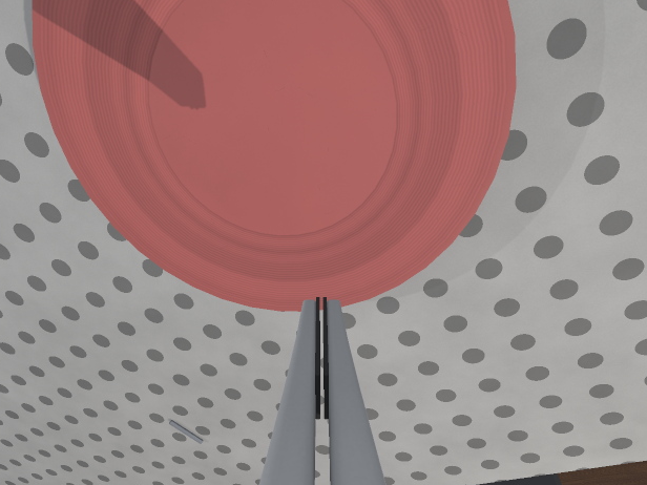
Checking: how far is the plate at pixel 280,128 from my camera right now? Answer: 17 cm.
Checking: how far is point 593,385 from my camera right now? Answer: 24 cm.
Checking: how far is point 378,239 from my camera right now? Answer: 19 cm.
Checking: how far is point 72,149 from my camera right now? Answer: 18 cm.
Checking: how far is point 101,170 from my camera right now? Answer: 19 cm.
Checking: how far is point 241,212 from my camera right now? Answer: 20 cm.
